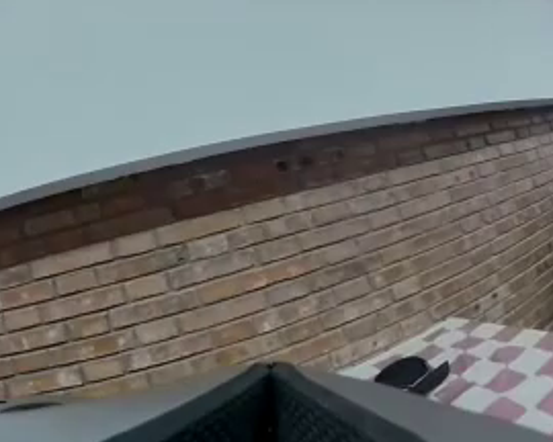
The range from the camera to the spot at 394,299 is 0.907 m.
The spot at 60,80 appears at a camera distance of 0.644 m.
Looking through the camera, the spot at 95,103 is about 0.659 m away.
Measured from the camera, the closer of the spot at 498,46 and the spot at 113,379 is the spot at 113,379.
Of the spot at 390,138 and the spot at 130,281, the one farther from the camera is the spot at 390,138.
